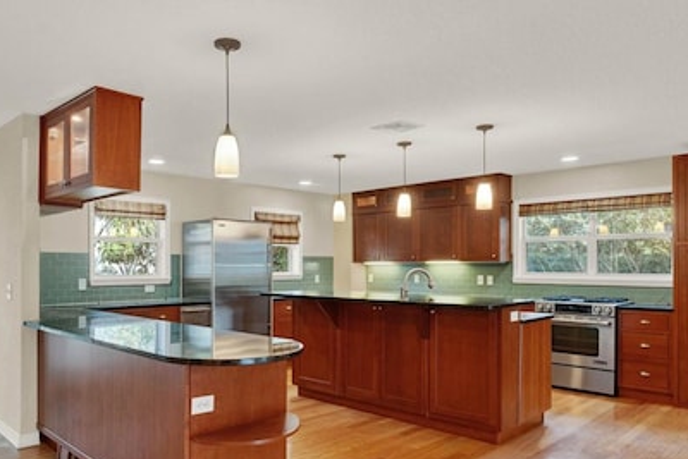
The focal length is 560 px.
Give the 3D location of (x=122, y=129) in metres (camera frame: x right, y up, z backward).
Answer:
(-1.36, 0.61, -3.34)

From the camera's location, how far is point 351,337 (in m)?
5.07

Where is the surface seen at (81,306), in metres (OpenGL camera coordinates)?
(-2.54, -0.75, -5.15)

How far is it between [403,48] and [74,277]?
425 cm

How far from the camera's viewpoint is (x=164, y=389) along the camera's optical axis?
2611mm

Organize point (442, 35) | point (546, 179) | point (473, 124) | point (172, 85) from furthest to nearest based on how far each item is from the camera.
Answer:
point (546, 179) > point (473, 124) > point (172, 85) > point (442, 35)

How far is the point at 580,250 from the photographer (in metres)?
6.61

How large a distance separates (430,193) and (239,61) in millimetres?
4674

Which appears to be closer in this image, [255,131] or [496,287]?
[255,131]

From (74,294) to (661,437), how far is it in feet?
17.5

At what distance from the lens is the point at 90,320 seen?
3729 mm

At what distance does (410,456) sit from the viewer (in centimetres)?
382

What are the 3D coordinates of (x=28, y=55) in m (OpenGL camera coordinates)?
(-1.63, 0.90, -2.77)

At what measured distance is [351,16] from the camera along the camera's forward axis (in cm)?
252

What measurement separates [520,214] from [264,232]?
3.07 m

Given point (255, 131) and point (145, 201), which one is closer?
point (255, 131)

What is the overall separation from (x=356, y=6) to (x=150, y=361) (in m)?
1.92

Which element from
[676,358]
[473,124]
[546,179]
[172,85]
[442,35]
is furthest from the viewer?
[546,179]

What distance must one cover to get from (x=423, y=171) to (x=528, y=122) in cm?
214

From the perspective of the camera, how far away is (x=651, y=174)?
6103 millimetres

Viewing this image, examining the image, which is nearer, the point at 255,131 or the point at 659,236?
the point at 255,131

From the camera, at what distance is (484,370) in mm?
4226

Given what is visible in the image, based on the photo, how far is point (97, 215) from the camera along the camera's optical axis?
18.8 feet
